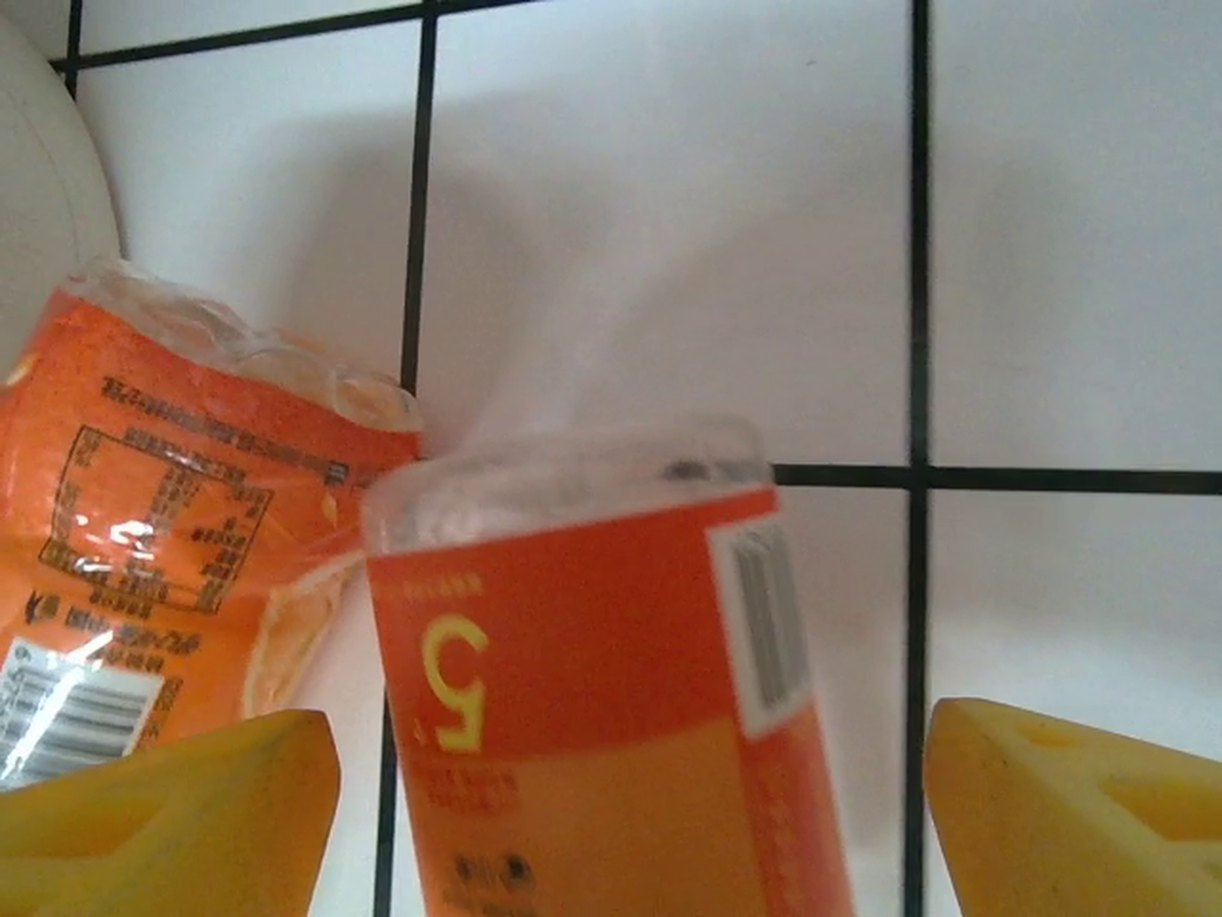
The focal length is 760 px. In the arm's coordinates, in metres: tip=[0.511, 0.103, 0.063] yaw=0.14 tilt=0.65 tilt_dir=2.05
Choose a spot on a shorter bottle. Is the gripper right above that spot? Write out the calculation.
Shorter bottle: at (592, 635)
Spot straight below the gripper: (627, 745)
Offset right in the picture ≈ 0.001 m
Offset up in the picture ≈ 0.014 m
Picture right, in the arm's axes = (cos(yaw), sin(yaw)) = (cos(0.14), sin(0.14)) = (0.990, 0.140)
Picture up, in the arm's axes = (-sin(yaw), cos(yaw)) = (-0.140, 0.990)
Move = offset right × picture right + offset up × picture up = 0.001 × (0.990, 0.140) + 0.014 × (-0.140, 0.990) = (-0.001, 0.014) m
Target = tip + move = (0.511, 0.103) + (-0.001, 0.014) = (0.510, 0.117) m
Length of the move = √((-0.001)² + 0.014²) = 0.014 m
Lined up (within 0.02 m)? 0.014 < 0.02, so yes
